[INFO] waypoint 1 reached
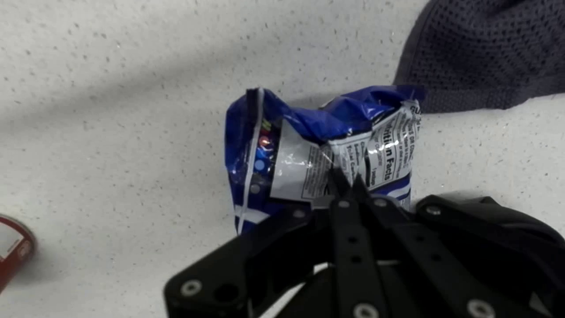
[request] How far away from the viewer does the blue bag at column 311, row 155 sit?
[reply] 15.9 cm
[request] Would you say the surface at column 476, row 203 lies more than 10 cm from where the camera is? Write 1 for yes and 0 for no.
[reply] 1
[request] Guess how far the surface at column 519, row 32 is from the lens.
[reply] 19.8 cm
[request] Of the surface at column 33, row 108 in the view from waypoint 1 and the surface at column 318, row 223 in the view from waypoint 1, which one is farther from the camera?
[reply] the surface at column 33, row 108 in the view from waypoint 1
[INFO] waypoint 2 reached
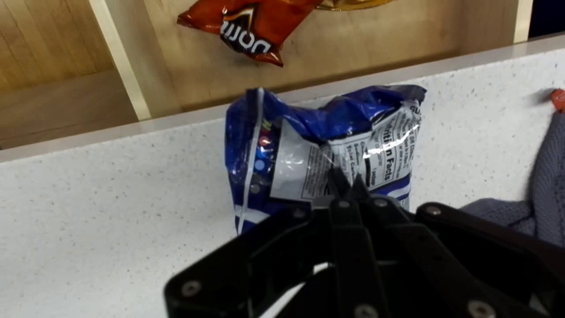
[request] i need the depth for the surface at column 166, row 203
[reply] 27.0 cm
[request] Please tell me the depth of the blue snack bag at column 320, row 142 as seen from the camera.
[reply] 15.6 cm
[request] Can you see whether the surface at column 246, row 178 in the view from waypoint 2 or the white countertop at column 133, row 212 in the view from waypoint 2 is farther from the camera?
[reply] the white countertop at column 133, row 212 in the view from waypoint 2
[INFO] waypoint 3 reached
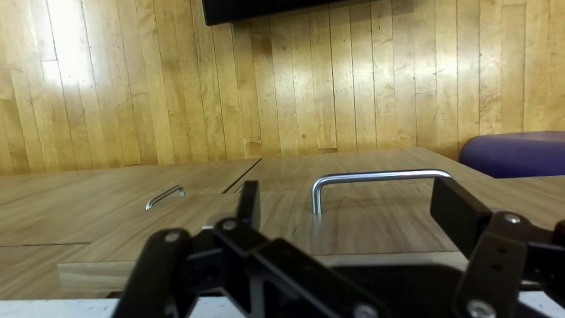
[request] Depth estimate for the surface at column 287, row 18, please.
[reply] 90.7 cm
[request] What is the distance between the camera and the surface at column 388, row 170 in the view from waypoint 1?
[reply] 17.2 cm
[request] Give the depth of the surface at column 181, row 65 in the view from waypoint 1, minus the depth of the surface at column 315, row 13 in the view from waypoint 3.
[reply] -68.8 cm
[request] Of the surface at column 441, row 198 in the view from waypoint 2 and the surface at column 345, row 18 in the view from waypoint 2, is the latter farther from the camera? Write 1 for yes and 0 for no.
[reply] 1
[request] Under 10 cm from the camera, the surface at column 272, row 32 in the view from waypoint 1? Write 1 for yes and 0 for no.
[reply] 0
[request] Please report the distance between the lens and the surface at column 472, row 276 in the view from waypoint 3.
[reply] 8.2 cm
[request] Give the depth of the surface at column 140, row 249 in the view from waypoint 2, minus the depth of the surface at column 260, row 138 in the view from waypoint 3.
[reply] -68.2 cm
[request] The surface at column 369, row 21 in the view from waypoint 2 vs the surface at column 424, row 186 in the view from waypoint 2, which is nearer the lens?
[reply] the surface at column 424, row 186 in the view from waypoint 2
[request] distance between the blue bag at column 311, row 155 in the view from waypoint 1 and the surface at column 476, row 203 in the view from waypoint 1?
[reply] 17.5 cm
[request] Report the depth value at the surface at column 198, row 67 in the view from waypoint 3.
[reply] 95.6 cm
